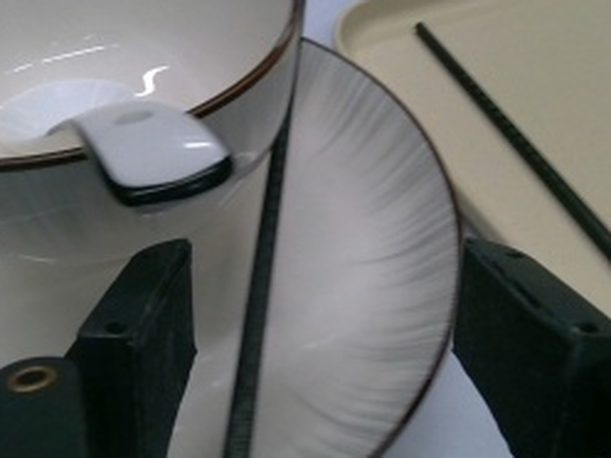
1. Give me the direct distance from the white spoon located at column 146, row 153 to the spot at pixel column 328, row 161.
approximately 114 millimeters
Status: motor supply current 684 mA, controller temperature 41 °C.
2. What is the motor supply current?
684 mA
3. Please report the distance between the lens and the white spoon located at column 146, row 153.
approximately 73 millimeters
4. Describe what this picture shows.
A robot gripper's dark jaws are open over a pale plate, with a bowl holding a white spoon, a dark chopstick on the plate, and another on a beige tray.
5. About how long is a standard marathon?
About 42 kilometres
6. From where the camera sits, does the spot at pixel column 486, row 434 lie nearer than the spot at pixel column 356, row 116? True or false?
true
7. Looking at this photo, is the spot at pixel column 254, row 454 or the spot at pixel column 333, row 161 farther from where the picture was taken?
the spot at pixel column 333, row 161
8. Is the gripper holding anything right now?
No, its jaws are open and nothing is gripped between them.
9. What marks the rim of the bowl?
A thin brown line
